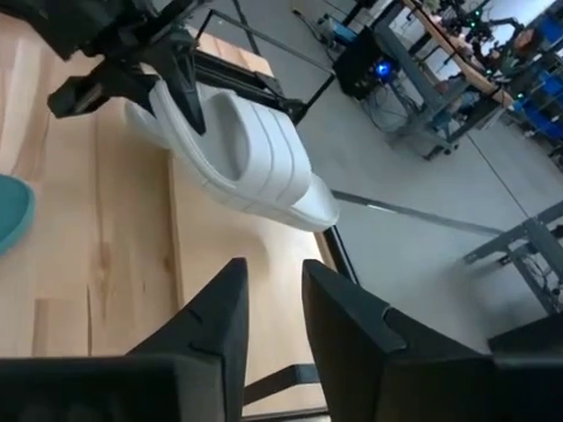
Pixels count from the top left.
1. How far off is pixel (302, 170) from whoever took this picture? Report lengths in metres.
0.4 m
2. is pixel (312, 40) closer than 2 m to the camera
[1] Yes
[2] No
[2] No
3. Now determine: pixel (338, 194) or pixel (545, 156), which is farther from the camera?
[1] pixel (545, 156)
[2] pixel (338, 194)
[1] pixel (545, 156)
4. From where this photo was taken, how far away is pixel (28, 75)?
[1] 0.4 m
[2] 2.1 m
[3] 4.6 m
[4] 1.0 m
[1] 0.4 m
